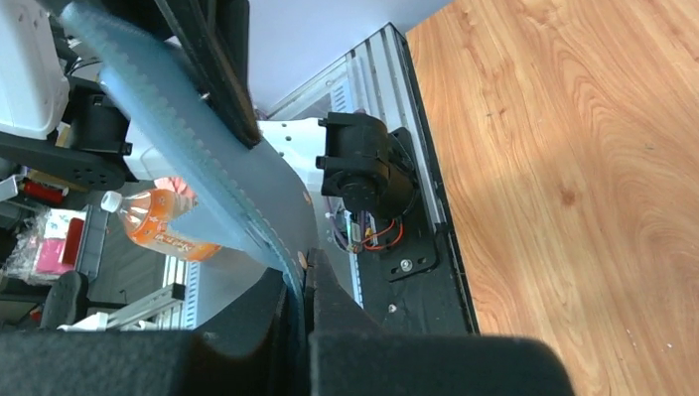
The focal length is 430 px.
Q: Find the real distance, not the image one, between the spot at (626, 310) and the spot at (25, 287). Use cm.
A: 398.9 cm
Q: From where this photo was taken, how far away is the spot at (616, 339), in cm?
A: 35.1 cm
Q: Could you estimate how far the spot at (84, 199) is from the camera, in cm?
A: 375.8 cm
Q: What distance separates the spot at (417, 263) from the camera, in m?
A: 0.480 m
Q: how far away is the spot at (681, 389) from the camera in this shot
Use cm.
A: 31.8 cm
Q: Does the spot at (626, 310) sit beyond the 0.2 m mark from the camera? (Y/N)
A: Y
